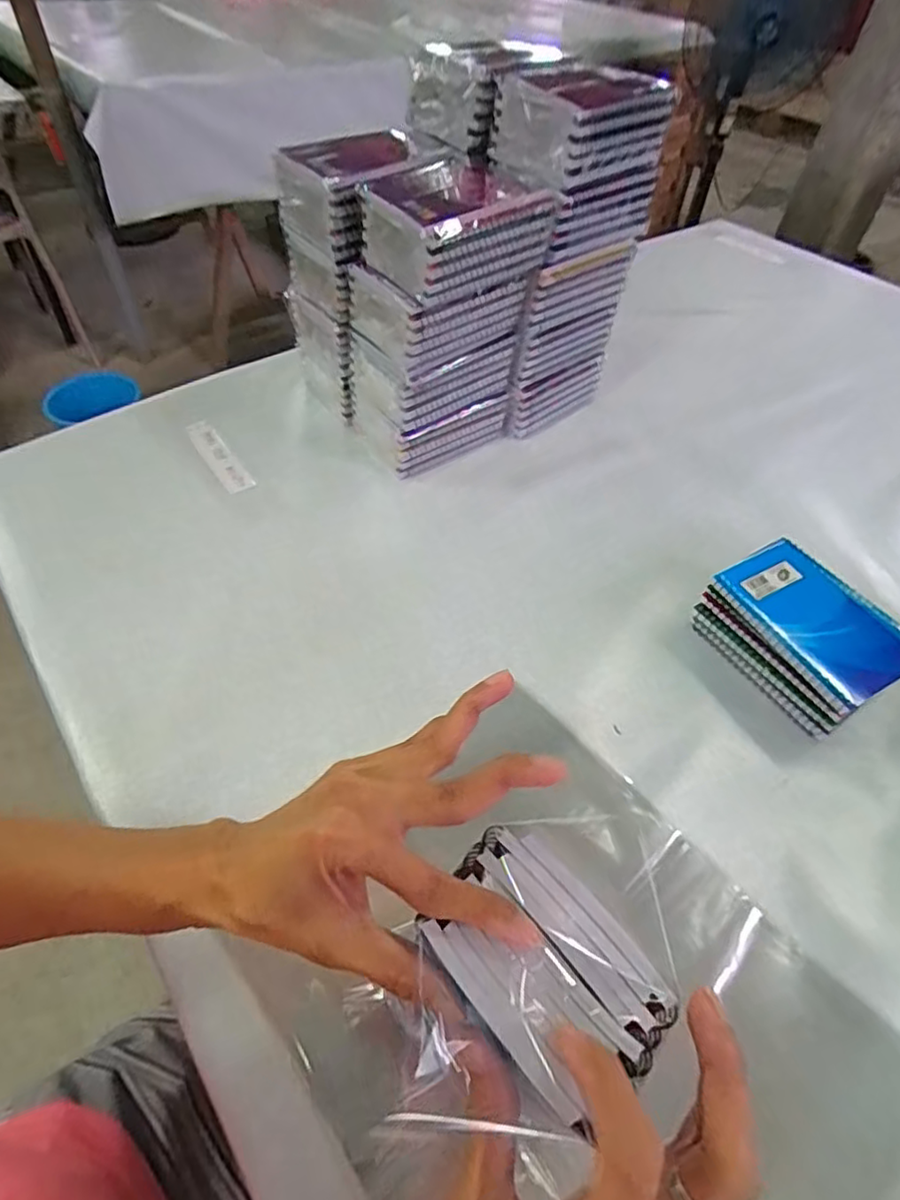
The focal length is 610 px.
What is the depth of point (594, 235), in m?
0.546
